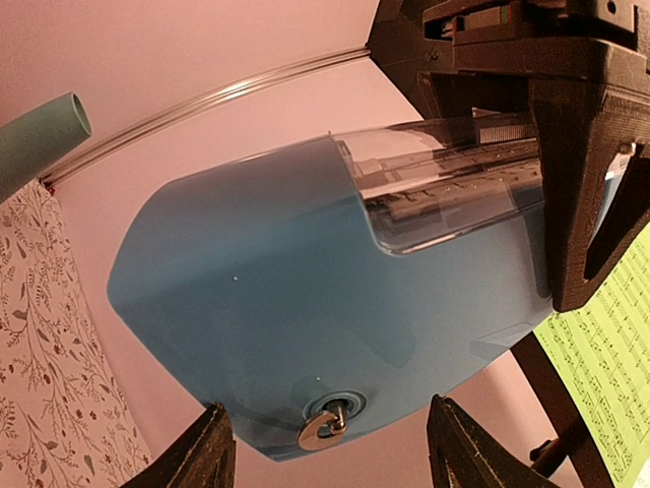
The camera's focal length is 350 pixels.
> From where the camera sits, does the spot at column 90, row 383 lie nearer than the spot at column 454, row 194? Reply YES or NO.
NO
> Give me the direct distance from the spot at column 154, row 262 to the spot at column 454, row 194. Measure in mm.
74 mm
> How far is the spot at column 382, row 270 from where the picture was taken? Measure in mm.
80 mm
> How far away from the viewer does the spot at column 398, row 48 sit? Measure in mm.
2893 mm
